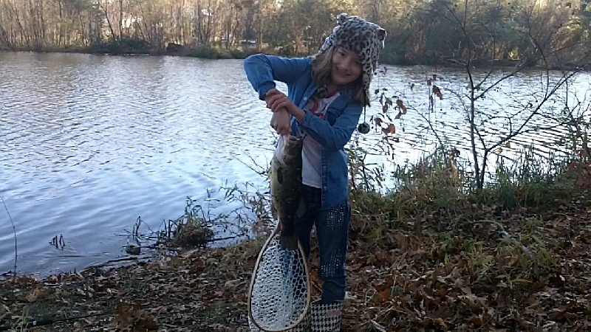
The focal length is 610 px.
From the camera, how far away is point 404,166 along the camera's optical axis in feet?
28.8

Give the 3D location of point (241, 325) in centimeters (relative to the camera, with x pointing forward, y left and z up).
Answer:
(416, 37, -109)

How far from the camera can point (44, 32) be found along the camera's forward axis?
3797cm

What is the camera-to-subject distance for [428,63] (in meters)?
10.7

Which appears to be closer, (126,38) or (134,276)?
(134,276)

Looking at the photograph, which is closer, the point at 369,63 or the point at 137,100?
the point at 369,63

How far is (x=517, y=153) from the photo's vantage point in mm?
9727

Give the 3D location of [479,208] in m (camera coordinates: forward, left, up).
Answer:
(6.72, -2.03, -0.47)

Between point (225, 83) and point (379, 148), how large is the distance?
1389 centimetres

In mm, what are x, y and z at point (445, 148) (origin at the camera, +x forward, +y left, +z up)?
(8508, -2099, 242)

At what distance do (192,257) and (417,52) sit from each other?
206 inches

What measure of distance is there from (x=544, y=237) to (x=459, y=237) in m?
0.74

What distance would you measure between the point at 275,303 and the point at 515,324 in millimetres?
1521

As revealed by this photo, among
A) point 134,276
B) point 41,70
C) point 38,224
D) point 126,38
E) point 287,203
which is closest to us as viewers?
point 287,203

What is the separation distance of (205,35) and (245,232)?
3097cm

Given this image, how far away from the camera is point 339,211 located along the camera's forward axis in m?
3.35

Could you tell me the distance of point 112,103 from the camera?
19078 millimetres

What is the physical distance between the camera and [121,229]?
8625mm

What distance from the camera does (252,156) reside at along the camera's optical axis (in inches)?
491

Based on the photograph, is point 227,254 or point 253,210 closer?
point 227,254

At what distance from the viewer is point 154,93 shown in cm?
2155

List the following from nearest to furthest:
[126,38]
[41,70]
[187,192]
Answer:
1. [187,192]
2. [41,70]
3. [126,38]

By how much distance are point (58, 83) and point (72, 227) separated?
52.6 ft
